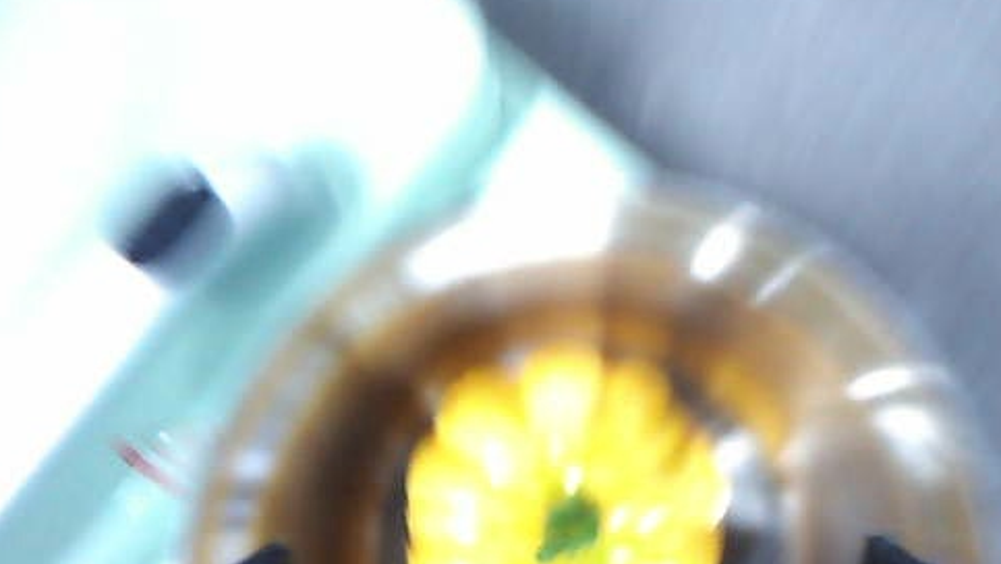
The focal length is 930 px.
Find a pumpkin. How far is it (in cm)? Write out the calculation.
Position in the image: (562, 540)
Endpoints: (407, 522), (720, 522)
Size in the image = 720 - 407 = 313 px
Physical size ~ 7.3 cm
Depth = focal length * physical size / size in the image = 930 * 7.3 / 313 = 21.7 cm
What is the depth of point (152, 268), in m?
0.19
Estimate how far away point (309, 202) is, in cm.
22.1
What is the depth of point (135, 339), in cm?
19.3
